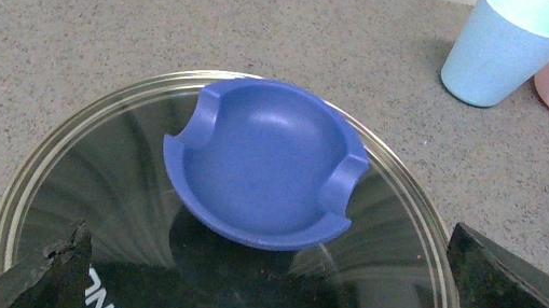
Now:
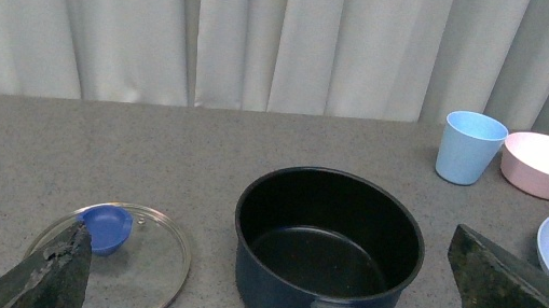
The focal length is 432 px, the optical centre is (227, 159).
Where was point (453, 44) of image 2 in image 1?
out of view
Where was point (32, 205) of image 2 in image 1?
out of view
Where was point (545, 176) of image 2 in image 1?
out of view
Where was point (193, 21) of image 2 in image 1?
out of view
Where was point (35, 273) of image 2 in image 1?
on the gripper
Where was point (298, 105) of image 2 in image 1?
out of view
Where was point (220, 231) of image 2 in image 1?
hidden
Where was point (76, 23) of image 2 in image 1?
out of view
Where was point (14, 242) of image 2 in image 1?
out of view
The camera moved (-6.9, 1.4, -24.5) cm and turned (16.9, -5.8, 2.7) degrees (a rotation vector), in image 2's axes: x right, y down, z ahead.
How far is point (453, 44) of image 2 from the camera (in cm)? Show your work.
Match in image 1: out of view, so can't triangulate
Depth ≈ 69.0 cm
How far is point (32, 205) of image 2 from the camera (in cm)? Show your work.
Match in image 1: out of view, so can't triangulate
Depth ≈ 50.6 cm
